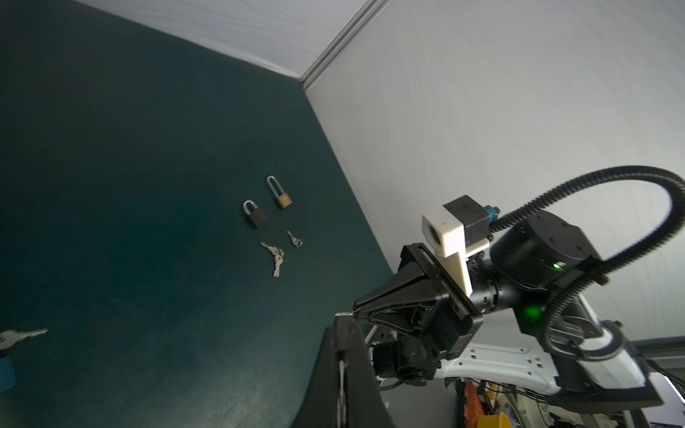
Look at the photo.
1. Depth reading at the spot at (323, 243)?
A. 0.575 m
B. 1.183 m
A
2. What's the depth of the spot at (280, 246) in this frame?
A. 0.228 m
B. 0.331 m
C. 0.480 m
C
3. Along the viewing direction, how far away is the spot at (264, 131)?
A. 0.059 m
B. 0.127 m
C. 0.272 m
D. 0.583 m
D
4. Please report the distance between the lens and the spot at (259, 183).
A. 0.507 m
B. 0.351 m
A
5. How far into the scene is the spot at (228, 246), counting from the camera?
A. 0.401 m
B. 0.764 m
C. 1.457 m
A
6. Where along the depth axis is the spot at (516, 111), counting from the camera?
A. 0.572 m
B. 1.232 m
A
